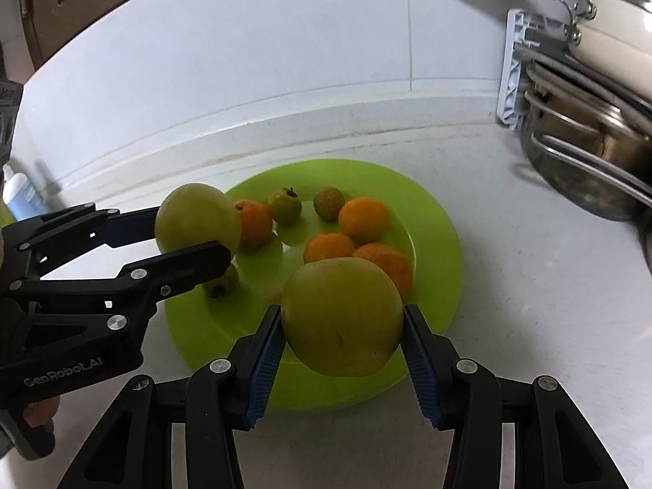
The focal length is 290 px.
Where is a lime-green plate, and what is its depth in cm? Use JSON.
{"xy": [437, 239], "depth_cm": 19.6}
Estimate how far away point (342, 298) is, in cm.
9.6
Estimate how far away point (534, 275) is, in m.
0.18
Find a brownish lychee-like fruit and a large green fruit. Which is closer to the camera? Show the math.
Brownish lychee-like fruit: at (327, 202), depth ≈ 22.5 cm
Large green fruit: at (196, 214), depth ≈ 12.7 cm
Depths: 12.7 < 22.5
Closer: large green fruit
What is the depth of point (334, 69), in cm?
29.3
